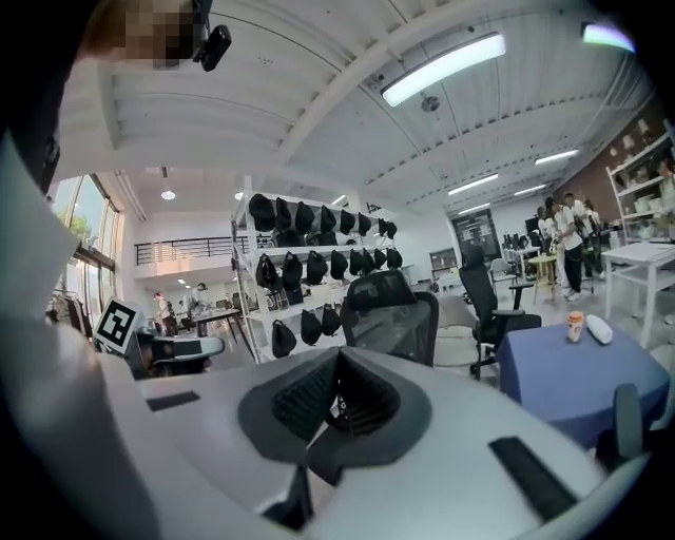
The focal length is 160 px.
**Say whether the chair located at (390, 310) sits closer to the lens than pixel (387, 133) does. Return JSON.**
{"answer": true}

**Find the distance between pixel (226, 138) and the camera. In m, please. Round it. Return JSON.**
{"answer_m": 1.3}

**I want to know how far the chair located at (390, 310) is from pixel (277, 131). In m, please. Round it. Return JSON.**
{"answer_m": 2.2}

